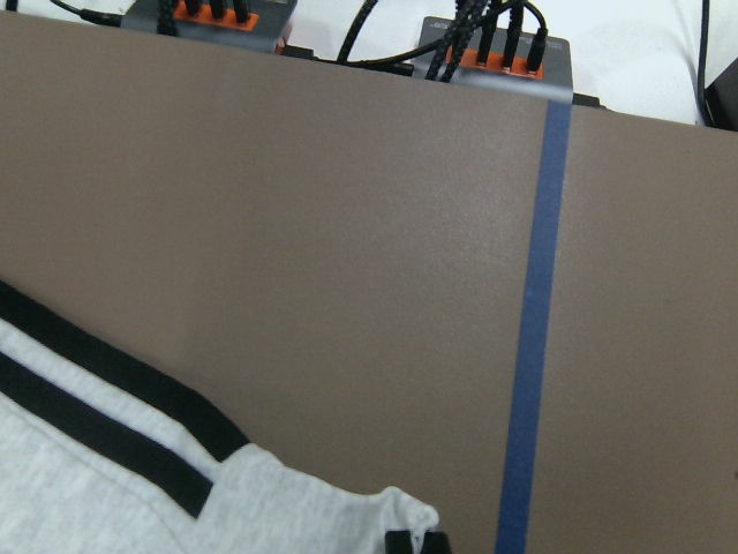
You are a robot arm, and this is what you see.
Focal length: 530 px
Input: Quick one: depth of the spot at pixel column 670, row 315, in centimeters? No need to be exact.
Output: About 20 cm.
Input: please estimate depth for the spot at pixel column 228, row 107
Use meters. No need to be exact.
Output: Maybe 0.22 m.
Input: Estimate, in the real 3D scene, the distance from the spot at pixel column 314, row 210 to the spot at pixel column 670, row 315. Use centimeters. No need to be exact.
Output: Straight line: 14 cm.
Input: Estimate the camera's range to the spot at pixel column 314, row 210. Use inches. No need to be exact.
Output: I'd estimate 8 in.
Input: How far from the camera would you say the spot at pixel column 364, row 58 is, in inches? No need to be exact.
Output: 14 in from the camera.
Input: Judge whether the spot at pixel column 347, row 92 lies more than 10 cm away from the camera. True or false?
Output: True
